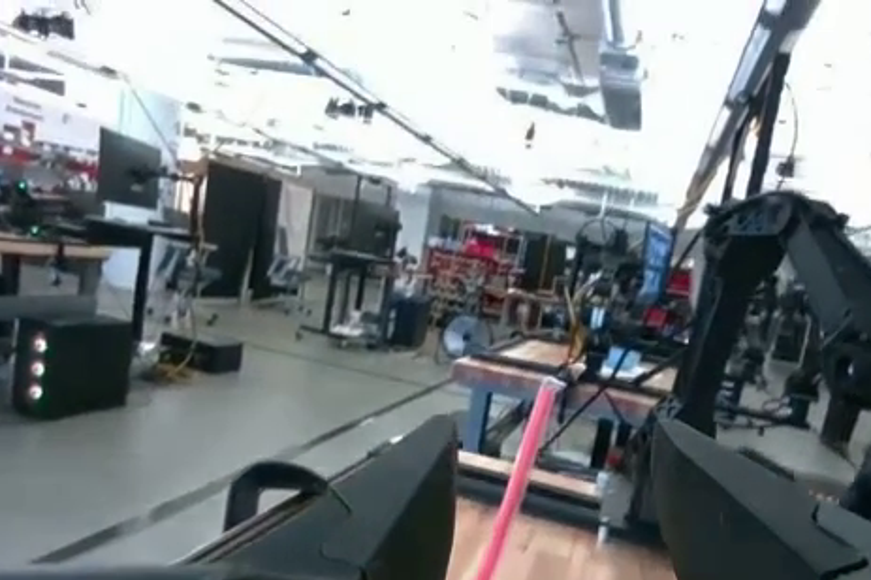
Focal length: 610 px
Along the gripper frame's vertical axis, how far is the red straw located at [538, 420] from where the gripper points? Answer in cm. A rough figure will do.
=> 9 down
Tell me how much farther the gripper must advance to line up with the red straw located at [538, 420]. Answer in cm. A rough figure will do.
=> 19
